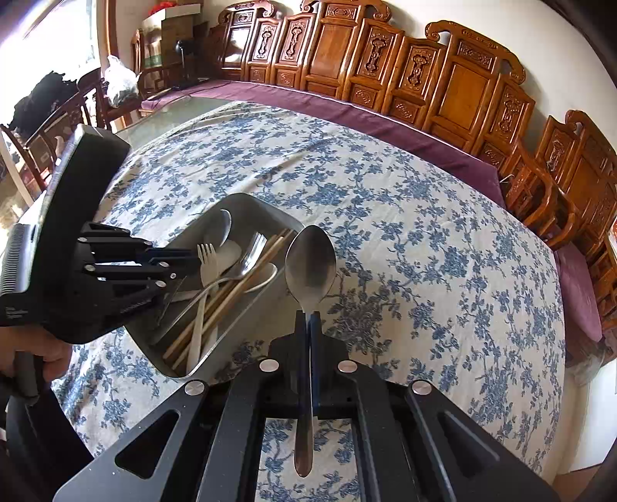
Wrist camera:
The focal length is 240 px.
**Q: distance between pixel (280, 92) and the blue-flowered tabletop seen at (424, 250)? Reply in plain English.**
The estimated distance from the blue-flowered tabletop seen at (424, 250) to pixel (280, 92) is 116.2 cm.

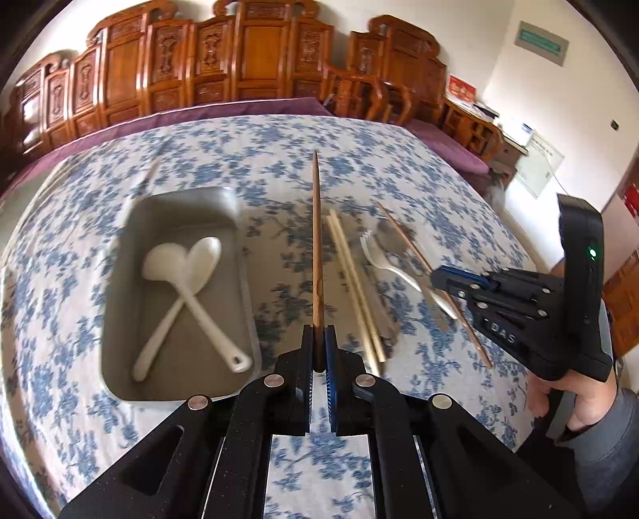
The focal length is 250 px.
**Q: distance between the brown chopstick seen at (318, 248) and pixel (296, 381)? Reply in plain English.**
The estimated distance from pixel (296, 381) to the brown chopstick seen at (318, 248) is 9.6 cm.

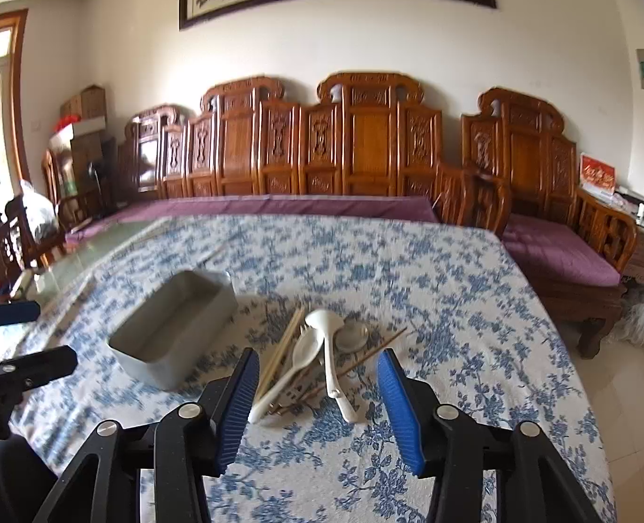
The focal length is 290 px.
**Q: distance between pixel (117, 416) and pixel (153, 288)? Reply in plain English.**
The estimated distance from pixel (153, 288) to pixel (117, 416) is 30.9 cm.

